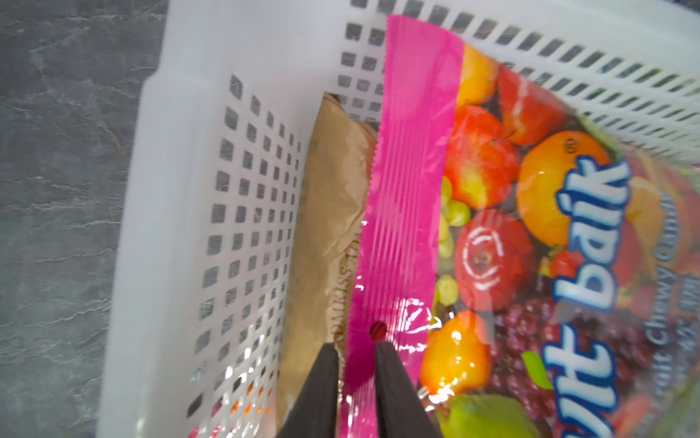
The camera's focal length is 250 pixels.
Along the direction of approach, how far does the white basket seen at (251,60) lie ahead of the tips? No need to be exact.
4 cm
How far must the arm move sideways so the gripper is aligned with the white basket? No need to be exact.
Left by 3 cm
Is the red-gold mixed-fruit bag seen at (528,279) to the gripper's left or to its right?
Right
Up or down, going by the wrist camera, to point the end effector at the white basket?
Up
